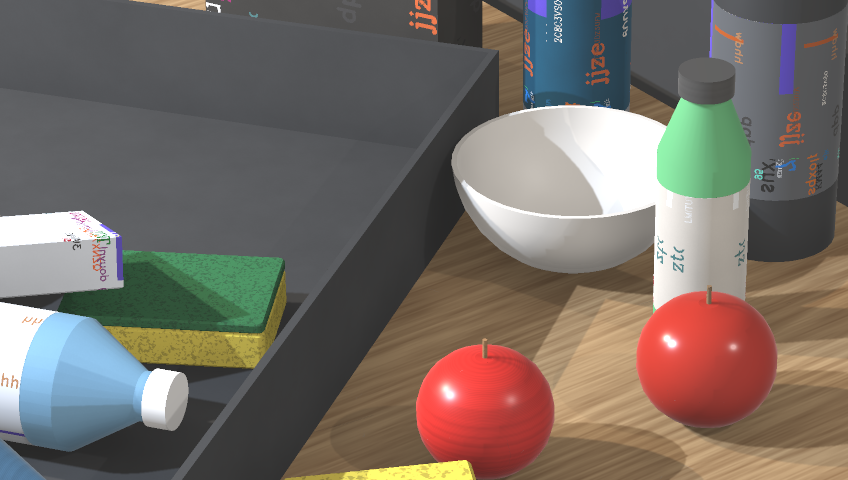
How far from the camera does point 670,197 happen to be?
1.605m

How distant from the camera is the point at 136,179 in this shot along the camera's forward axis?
181.6cm

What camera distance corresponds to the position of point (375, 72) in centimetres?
183.0

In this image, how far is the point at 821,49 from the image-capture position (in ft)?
5.459

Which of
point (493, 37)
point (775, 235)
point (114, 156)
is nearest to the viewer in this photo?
point (775, 235)

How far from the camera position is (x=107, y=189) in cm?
180.6

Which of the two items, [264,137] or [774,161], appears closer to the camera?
[774,161]

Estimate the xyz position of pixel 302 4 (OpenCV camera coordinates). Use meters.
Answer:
(-0.075, -0.146, 1.866)

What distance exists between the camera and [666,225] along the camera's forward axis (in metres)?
1.615

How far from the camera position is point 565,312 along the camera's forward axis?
1.678 metres

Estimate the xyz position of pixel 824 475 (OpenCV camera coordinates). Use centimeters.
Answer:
(20.4, 12.0, 153.2)

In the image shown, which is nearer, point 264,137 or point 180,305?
point 180,305

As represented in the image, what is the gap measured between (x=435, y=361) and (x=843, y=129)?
1.802ft

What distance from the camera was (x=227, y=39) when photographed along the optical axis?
6.082ft

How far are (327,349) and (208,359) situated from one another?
0.080 meters

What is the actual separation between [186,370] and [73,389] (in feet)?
0.388

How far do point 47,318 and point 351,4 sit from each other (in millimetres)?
390

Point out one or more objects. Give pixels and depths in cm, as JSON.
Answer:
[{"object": "sponge", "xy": [190, 307], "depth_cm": 162.5}]
